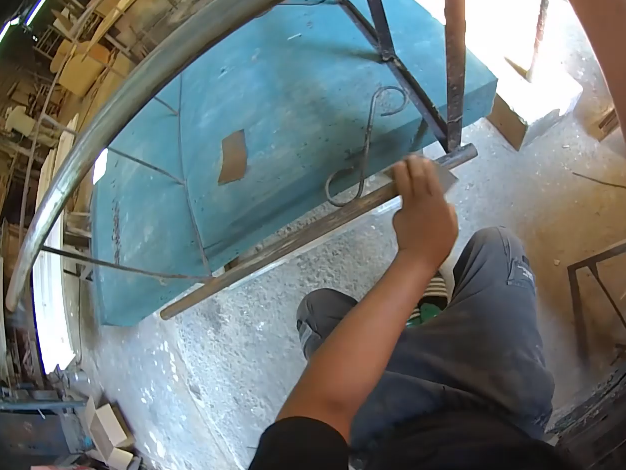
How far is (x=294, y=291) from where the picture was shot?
1.219 m

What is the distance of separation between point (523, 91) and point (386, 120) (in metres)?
0.700

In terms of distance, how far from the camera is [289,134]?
1.912ft

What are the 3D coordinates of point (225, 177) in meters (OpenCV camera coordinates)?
(-0.184, -0.116, 0.614)

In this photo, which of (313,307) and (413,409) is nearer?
(413,409)

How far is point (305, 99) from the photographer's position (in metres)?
0.586

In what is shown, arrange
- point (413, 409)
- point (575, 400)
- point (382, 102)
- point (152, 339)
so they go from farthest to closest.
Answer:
point (152, 339)
point (575, 400)
point (382, 102)
point (413, 409)

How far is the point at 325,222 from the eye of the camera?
1.664ft

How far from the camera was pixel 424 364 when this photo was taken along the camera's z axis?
474mm

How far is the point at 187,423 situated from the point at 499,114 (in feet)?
7.339

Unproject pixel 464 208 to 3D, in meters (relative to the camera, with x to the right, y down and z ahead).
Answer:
(0.534, -0.095, 0.997)

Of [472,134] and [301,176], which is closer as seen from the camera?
[301,176]

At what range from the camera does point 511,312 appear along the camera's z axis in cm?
44.3

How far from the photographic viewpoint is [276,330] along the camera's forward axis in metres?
1.215

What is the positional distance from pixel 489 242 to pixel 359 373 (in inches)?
15.02

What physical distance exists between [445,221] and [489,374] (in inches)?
10.45

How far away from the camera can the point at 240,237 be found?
0.663m

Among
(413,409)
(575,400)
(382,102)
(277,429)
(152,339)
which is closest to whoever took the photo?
(277,429)

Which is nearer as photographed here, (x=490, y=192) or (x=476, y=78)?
(x=476, y=78)

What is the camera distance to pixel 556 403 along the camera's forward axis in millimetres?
684

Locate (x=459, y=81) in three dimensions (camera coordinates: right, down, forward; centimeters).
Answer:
(16.2, -18.1, 29.4)

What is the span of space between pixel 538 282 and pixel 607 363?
43.9cm

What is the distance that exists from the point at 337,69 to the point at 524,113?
685mm
